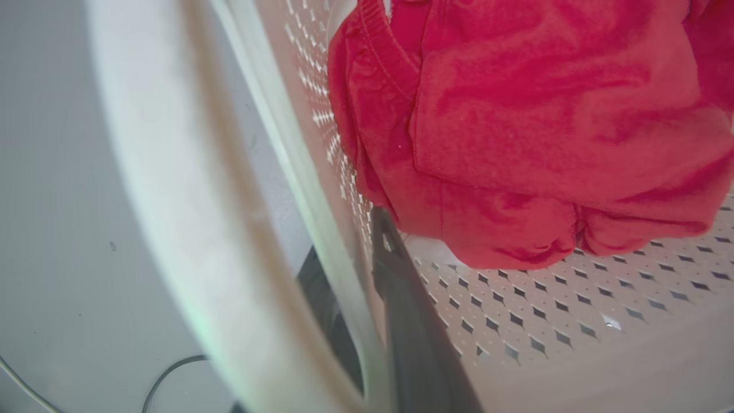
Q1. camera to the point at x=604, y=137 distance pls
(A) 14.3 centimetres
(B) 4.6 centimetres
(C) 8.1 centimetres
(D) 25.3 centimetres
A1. A

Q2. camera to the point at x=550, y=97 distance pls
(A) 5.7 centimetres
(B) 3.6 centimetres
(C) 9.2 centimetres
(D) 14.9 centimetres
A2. D

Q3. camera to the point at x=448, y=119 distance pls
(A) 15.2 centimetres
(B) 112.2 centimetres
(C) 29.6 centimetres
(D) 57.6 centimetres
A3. A

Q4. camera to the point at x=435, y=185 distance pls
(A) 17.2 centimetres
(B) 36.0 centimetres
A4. A

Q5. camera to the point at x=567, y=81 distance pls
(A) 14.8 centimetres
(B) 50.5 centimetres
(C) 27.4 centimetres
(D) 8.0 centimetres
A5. A

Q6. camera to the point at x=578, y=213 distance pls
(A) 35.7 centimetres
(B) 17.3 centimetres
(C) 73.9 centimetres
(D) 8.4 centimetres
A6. B

